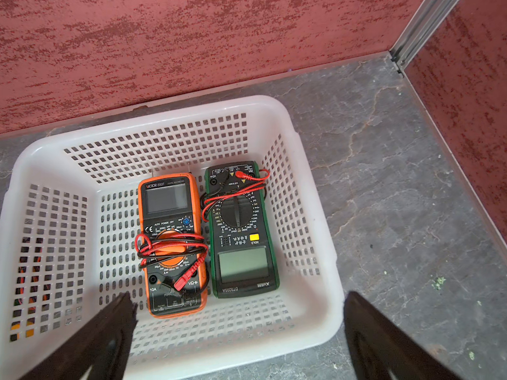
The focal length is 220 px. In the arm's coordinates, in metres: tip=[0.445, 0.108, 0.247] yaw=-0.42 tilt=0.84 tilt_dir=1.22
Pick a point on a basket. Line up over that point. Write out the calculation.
Basket: at (147, 124)
Spot straight below the gripper: (246, 286)
Offset right in the picture ≈ -0.125 m
Offset up in the picture ≈ 0.179 m
Picture right, in the arm's axes = (cos(yaw), sin(yaw)) = (cos(-0.42), sin(-0.42)) = (0.913, -0.408)
Picture up, in the arm's axes = (-sin(yaw), cos(yaw)) = (0.408, 0.913)
Move = offset right · picture right + offset up · picture up = -0.125 · (0.913, -0.408) + 0.179 · (0.408, 0.913) = (-0.041, 0.214) m
Target = tip + move = (0.445, 0.108) + (-0.041, 0.214) = (0.404, 0.322) m
Length of the move = √((-0.041)² + 0.214²) = 0.218 m
Lined up before moving (within 0.02 m)? 0.218 ≥ 0.02, so no
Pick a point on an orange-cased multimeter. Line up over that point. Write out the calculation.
Orange-cased multimeter: at (171, 240)
Spot straight below the gripper: (246, 286)
Offset right in the picture ≈ -0.096 m
Offset up in the picture ≈ 0.049 m
Picture right, in the arm's axes = (cos(yaw), sin(yaw)) = (cos(-0.42), sin(-0.42)) = (0.913, -0.408)
Picture up, in the arm's axes = (-sin(yaw), cos(yaw)) = (0.408, 0.913)
Move = offset right · picture right + offset up · picture up = -0.096 · (0.913, -0.408) + 0.049 · (0.408, 0.913) = (-0.068, 0.084) m
Target = tip + move = (0.445, 0.108) + (-0.068, 0.084) = (0.377, 0.192) m
Length of the move = √((-0.068)² + 0.084²) = 0.108 m
Lined up before moving (within 0.02 m)? 0.108 ≥ 0.02, so no
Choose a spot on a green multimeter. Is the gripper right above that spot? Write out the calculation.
Green multimeter: at (241, 229)
Spot straight below the gripper: (246, 286)
Offset right in the picture ≈ -0.007 m
Offset up in the picture ≈ 0.067 m
Picture right, in the arm's axes = (cos(yaw), sin(yaw)) = (cos(-0.42), sin(-0.42)) = (0.913, -0.408)
Picture up, in the arm's axes = (-sin(yaw), cos(yaw)) = (0.408, 0.913)
Move = offset right · picture right + offset up · picture up = -0.007 · (0.913, -0.408) + 0.067 · (0.408, 0.913) = (0.021, 0.064) m
Target = tip + move = (0.445, 0.108) + (0.021, 0.064) = (0.466, 0.172) m
Length of the move = √(0.021² + 0.064²) = 0.067 m
Lined up (within 0.02 m)? 0.067 ≥ 0.02, so no
